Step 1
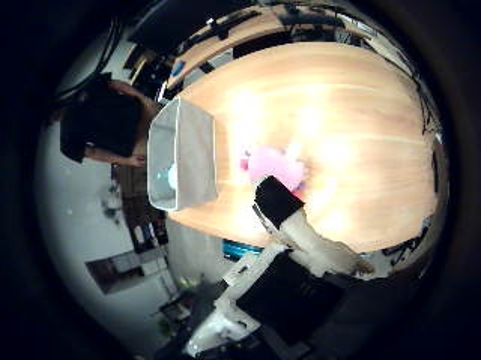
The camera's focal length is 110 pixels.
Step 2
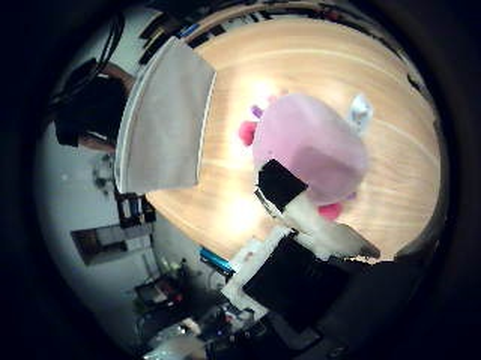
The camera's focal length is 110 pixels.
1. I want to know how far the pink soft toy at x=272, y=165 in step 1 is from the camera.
22.9 centimeters
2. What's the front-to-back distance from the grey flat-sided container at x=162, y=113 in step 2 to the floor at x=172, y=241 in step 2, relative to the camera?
159.1 centimeters
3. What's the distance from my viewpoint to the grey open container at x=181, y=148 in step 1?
27.7 centimeters
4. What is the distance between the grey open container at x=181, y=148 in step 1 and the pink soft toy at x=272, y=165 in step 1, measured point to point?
23.4 centimeters
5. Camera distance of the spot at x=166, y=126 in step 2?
16.6 centimeters
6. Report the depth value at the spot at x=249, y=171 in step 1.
25.2 centimeters
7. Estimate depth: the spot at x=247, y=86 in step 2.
19.2 centimeters
